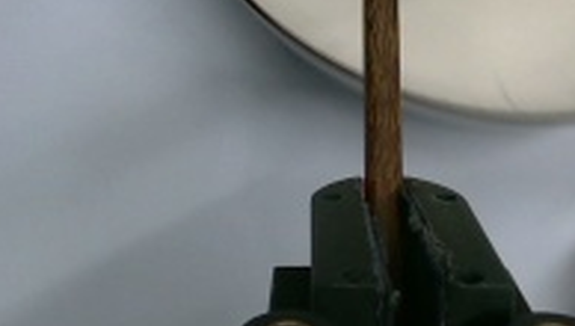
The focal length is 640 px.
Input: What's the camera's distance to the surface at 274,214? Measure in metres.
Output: 0.169 metres
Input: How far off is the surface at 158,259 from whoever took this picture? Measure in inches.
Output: 6.4 inches
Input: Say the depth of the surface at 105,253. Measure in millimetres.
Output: 164 millimetres
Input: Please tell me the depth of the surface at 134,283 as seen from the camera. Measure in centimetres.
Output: 16.1 centimetres
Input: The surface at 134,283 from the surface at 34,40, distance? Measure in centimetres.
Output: 7.9 centimetres
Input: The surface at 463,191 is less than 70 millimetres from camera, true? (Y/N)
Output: N
